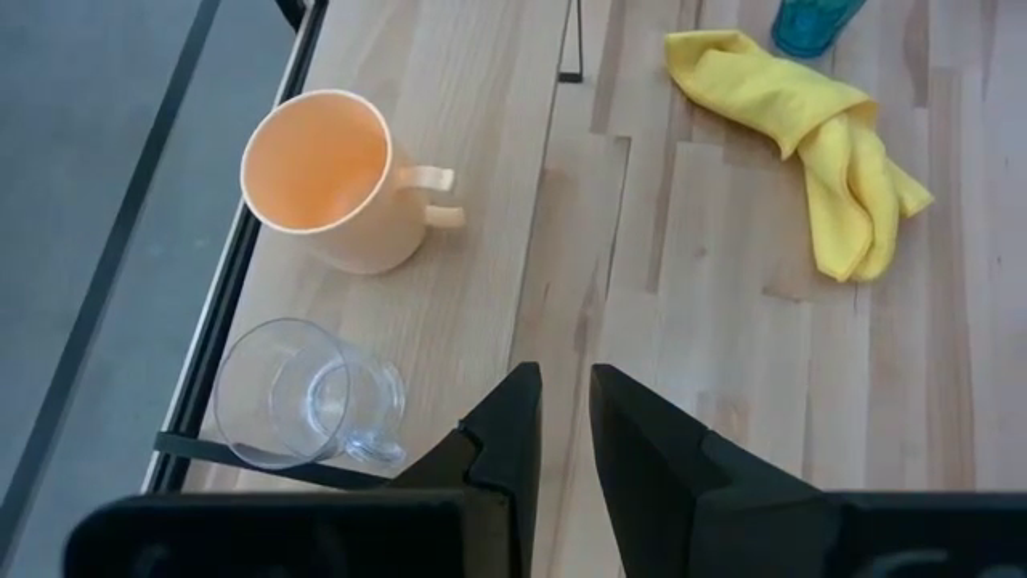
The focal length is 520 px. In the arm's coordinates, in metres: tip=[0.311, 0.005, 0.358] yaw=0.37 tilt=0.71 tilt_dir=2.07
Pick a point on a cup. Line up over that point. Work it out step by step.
Cup: pixel (307, 394)
Going straight down, the gripper lands at: (579, 459)
Gap right in the image ≈ -0.171 m
Gap up in the image ≈ 0.035 m
Image right, in the arm's axes = (cos(yaw), sin(yaw)) = (cos(0.37), sin(0.37)) = (0.932, 0.362)
Image up, in the arm's axes = (-sin(yaw), cos(yaw)) = (-0.362, 0.932)
Move = gap right · image right + gap up · image up = -0.171 · (0.932, 0.362) + 0.035 · (-0.362, 0.932) = (-0.172, -0.029) m
New position = tip + move = (0.311, 0.005) + (-0.172, -0.029) = (0.139, -0.024) m
Distance to move = √((-0.172)² + (-0.029)²) = 0.174 m
Already lined up (within 0.02 m)? 0.174 ≥ 0.02, so no
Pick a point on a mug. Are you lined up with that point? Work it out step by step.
Mug: pixel (329, 179)
Going straight down, the gripper lands at: (579, 459)
Gap right in the image ≈ -0.143 m
Gap up in the image ≈ 0.156 m
Image right, in the arm's axes = (cos(yaw), sin(yaw)) = (cos(0.37), sin(0.37)) = (0.932, 0.362)
Image up, in the arm's axes = (-sin(yaw), cos(yaw)) = (-0.362, 0.932)
Move = gap right · image right + gap up · image up = -0.143 · (0.932, 0.362) + 0.156 · (-0.362, 0.932) = (-0.190, 0.094) m
New position = tip + move = (0.311, 0.005) + (-0.190, 0.094) = (0.121, 0.099) m
Distance to move = √((-0.190)² + 0.094²) = 0.212 m
Lined up (within 0.02 m)? 0.212 ≥ 0.02, so no
